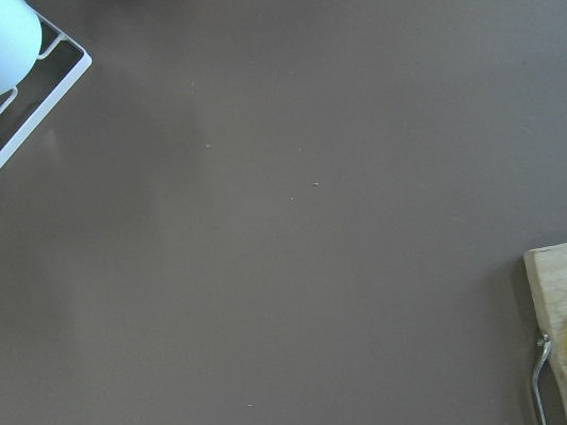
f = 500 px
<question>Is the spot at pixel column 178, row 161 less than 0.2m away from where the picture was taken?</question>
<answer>no</answer>
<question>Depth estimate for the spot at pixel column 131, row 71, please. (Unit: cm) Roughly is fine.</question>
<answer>roughly 39cm</answer>
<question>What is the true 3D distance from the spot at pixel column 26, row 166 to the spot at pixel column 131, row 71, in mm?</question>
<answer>roughly 111mm</answer>
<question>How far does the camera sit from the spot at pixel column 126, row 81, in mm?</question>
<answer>roughly 392mm</answer>
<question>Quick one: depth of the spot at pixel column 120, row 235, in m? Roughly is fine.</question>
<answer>roughly 0.38m</answer>
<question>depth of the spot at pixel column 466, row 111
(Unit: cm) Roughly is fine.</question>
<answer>roughly 40cm</answer>
